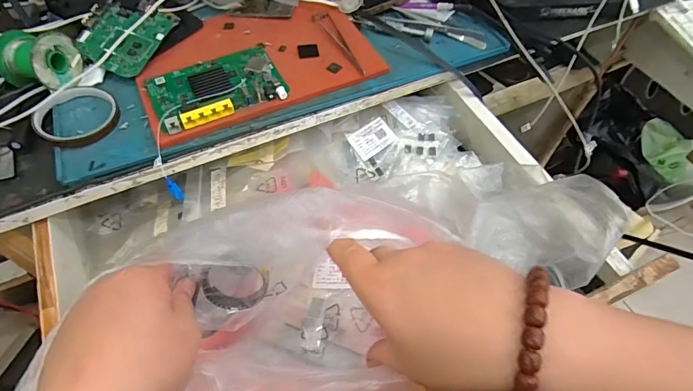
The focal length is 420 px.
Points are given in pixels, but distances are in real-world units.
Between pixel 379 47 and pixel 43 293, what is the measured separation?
0.466 meters

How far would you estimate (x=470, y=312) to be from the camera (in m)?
0.238

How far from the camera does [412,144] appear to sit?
0.525 meters

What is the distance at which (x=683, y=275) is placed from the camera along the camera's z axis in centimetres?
137.2

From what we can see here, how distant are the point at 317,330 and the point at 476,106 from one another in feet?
1.130

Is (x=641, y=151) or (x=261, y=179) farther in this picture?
(x=641, y=151)

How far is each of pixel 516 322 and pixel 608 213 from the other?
0.578 ft

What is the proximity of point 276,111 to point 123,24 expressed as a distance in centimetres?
23.7

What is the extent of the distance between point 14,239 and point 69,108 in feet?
0.553

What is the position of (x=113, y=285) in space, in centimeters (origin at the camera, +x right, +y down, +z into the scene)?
(-14.6, 5.6, 25.6)

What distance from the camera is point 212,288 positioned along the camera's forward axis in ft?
1.119

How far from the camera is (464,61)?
0.536 metres

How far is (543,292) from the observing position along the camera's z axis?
232 mm

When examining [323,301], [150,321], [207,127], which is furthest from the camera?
[207,127]

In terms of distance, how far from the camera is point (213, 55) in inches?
20.45

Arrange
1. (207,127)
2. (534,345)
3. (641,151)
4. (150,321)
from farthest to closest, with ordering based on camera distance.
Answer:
(641,151)
(207,127)
(150,321)
(534,345)

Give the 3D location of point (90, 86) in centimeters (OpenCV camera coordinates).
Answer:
(-30.5, -12.9, 48.4)

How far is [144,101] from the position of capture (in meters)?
0.473

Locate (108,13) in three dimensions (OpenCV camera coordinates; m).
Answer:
(-0.303, -0.231, 0.519)

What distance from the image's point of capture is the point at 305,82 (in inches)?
19.61

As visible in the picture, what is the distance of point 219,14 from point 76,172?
0.954 feet

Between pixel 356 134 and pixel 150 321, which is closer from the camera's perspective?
pixel 150 321

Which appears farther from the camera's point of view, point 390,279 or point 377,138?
point 377,138
